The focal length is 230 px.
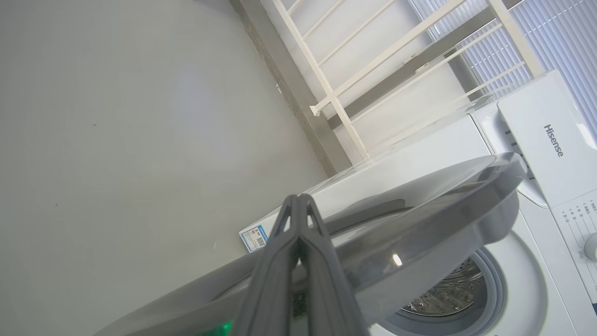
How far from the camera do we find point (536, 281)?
39.4 centimetres

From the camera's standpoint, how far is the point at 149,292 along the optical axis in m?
0.516

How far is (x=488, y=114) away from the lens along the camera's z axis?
365mm

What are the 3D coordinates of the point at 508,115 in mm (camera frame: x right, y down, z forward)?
(341, -77, 357)

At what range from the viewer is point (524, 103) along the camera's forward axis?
34.7 centimetres

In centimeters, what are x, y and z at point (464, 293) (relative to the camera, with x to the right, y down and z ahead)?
(33.1, 26.1, 44.1)

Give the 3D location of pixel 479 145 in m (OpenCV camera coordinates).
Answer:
(0.306, -0.029, 0.376)

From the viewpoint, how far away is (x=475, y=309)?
0.429m

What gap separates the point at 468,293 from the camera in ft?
1.430

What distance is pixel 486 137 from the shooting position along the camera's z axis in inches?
14.65

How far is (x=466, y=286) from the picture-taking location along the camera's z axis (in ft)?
1.435

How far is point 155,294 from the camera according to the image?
52.3 centimetres
